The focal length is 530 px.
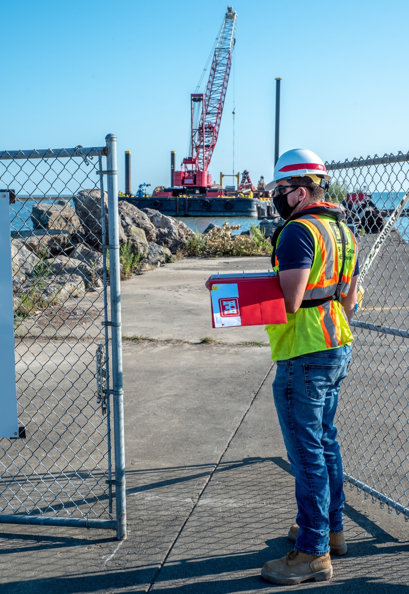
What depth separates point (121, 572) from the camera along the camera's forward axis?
8.43 ft

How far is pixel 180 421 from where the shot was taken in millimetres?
4395

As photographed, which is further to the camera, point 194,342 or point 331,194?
point 194,342

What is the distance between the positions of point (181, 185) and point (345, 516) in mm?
58860

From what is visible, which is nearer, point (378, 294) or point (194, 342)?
point (194, 342)

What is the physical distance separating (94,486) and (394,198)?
2597 mm

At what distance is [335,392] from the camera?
2586mm

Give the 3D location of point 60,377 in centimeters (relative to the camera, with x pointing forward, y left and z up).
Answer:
(544, 147, -82)

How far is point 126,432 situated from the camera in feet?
13.9

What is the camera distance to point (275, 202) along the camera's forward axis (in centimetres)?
257

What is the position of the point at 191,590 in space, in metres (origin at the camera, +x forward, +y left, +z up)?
(2.45, 0.06, -1.35)

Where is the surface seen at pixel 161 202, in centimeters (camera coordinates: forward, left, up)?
(5597, 449, 991)

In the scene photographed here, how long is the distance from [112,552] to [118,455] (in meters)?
0.49

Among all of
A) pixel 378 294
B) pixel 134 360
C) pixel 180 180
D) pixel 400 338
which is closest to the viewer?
pixel 134 360

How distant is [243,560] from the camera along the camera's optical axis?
267 centimetres

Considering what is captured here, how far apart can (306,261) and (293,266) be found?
0.06 metres

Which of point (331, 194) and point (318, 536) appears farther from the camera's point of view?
point (331, 194)

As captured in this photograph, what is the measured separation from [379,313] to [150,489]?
18.6 feet

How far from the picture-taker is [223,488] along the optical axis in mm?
3383

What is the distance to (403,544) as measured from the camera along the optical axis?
282cm

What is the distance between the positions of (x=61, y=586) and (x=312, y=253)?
6.26 ft

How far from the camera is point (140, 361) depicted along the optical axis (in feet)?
19.7

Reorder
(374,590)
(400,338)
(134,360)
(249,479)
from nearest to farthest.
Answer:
(374,590)
(249,479)
(134,360)
(400,338)
